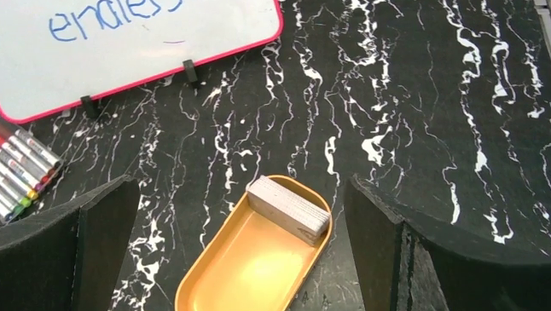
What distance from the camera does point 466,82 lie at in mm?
500

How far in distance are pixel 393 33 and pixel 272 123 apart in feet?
0.751

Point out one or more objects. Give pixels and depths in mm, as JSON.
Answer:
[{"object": "orange oval plastic tray", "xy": [245, 281], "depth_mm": 410}, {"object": "credit cards", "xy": [289, 206], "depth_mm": 384}]

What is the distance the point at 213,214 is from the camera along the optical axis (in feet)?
1.476

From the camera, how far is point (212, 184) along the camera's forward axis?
1.530ft

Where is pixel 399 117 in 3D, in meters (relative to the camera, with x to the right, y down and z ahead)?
(0.160, -0.050, 0.486)

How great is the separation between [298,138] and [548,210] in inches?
11.45

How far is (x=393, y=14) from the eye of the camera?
56.2 cm

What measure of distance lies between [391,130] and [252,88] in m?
0.198

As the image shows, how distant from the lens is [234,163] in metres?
0.476

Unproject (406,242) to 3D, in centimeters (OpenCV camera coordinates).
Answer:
(3.1, 2.1, 9.1)

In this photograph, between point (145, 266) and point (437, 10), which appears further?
point (437, 10)

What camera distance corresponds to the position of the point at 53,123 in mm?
525

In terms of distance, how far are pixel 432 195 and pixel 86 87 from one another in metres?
0.472

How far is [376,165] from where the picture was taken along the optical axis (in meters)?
0.461

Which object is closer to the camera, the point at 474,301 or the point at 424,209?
the point at 474,301

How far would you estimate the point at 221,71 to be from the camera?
54.0cm

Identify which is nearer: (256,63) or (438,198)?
(438,198)
